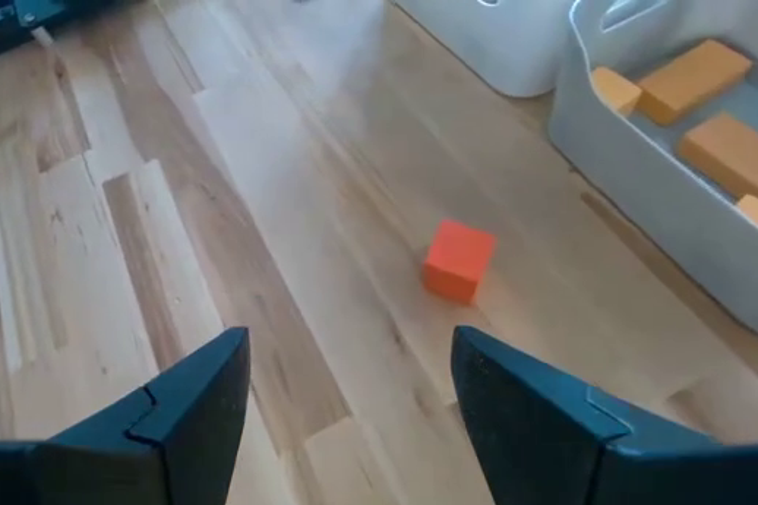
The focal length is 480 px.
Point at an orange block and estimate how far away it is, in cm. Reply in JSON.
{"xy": [463, 243], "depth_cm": 24.7}
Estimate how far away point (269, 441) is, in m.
0.243
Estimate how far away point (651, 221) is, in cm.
25.4
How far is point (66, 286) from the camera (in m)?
0.311
